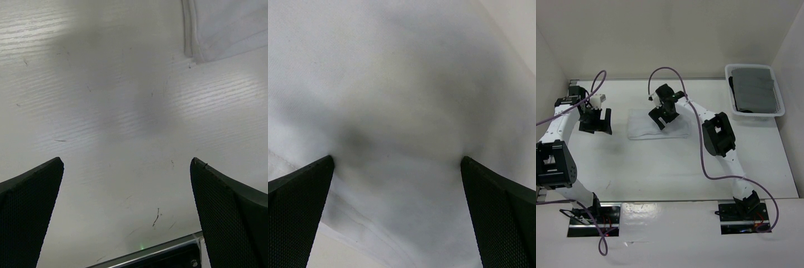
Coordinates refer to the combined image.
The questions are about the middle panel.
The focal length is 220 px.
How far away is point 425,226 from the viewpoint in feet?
0.562

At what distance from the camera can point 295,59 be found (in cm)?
11.8

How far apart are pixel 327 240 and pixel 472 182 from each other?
0.429 feet

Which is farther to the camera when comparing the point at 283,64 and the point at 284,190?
the point at 283,64

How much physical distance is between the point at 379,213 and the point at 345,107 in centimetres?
8.5

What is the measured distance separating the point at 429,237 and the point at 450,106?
0.364 feet

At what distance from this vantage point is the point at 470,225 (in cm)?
17.1

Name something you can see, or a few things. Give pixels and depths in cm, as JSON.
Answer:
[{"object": "fabric", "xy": [389, 67], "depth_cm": 12.0}]

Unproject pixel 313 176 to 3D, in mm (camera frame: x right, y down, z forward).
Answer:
(-47, 23, 119)

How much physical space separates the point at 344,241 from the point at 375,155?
85 mm

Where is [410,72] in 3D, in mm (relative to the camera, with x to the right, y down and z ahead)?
(5, -34, 121)

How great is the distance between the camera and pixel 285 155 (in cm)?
14.4

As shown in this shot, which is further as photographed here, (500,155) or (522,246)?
(500,155)

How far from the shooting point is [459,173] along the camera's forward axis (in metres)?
0.149

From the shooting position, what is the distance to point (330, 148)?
0.461ft

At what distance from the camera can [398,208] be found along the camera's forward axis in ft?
0.532

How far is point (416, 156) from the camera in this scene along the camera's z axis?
0.143 m

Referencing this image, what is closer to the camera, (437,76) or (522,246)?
(522,246)
